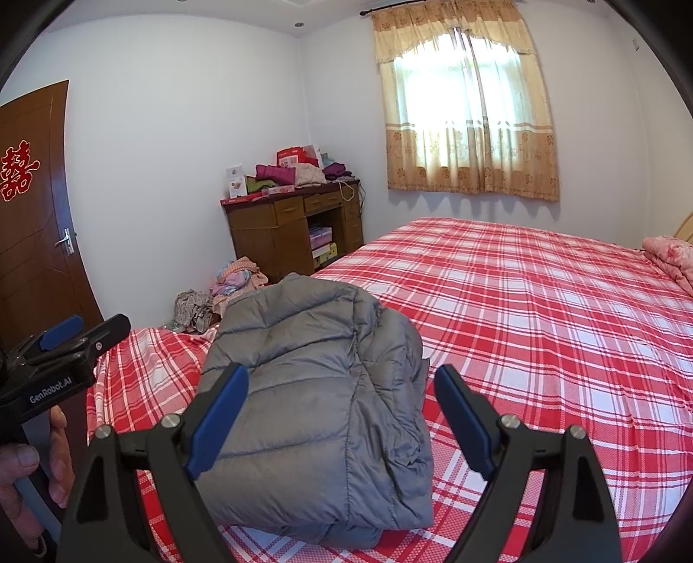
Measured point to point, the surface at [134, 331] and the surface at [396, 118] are 2.41 metres apart.
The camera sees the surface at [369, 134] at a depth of 2.20 metres.
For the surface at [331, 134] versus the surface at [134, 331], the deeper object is the surface at [331, 134].
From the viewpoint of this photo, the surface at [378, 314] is 0.34 metres away.
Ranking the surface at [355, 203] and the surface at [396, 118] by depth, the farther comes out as the surface at [355, 203].
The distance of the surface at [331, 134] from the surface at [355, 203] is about 0.81 metres.
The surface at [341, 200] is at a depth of 2.27 metres.
